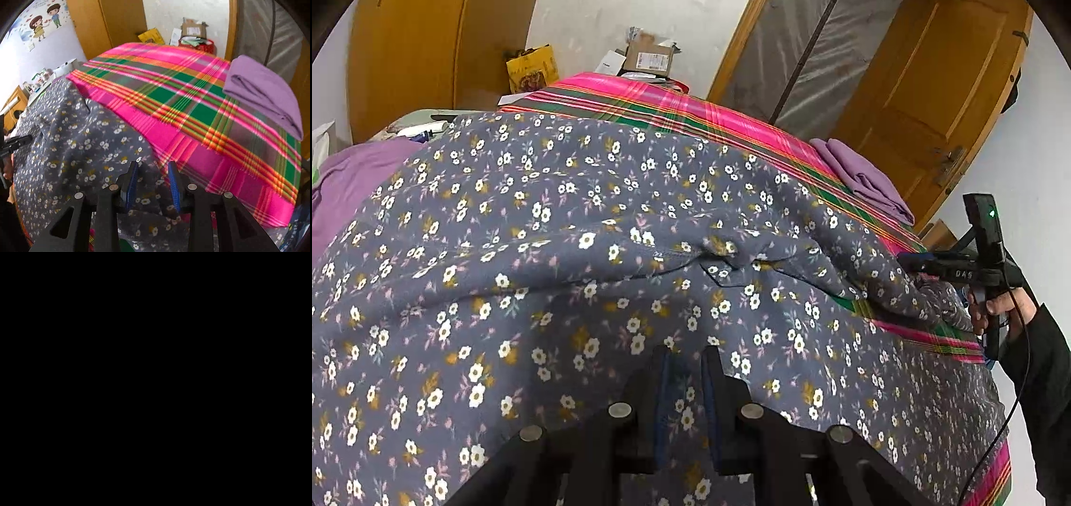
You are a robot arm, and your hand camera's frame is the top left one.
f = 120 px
Which lies at a shorter distance from the camera: the pink-and-green plaid bedspread at pixel <194, 116> or pixel <251, 176>?
A. the pink-and-green plaid bedspread at pixel <194, 116> B. pixel <251, 176>
Answer: B
does pixel <253, 92> sit further than 0.07 meters away from the lens
A. Yes B. No
Answer: A
what is distance of pixel <212, 88> to the camera
A. 0.100 meters B. 0.206 meters
Answer: B
